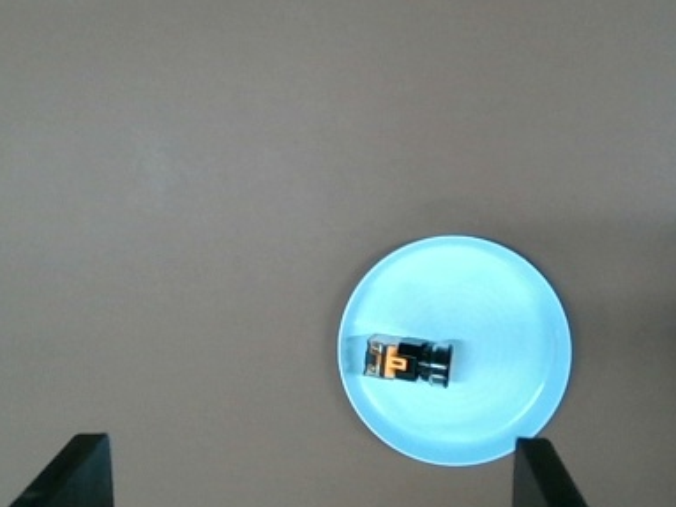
From the wrist camera view, how far is the plate near (x=465, y=292) from the fingertips? Reply in plain English.
The plate near (x=465, y=292) sits 41 cm from the gripper's fingertips.

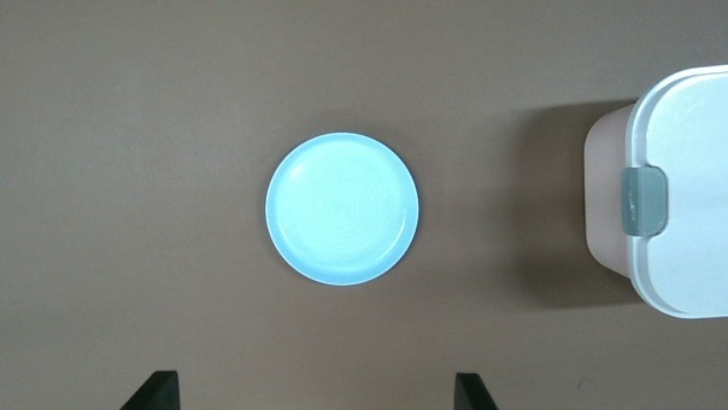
From the wrist camera view, how far is the plate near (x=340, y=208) from the fingertips? Reply in plain English.
The plate sits 43 cm from the gripper's fingertips.

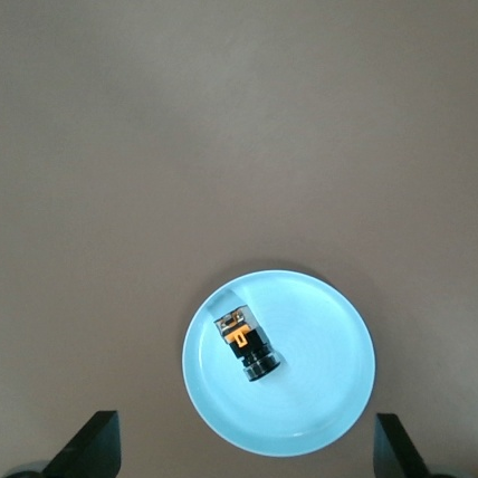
From the wrist camera view, how far is the plate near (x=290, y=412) from the fingertips? Reply in plain English.
The plate sits 28 cm from the gripper's fingertips.

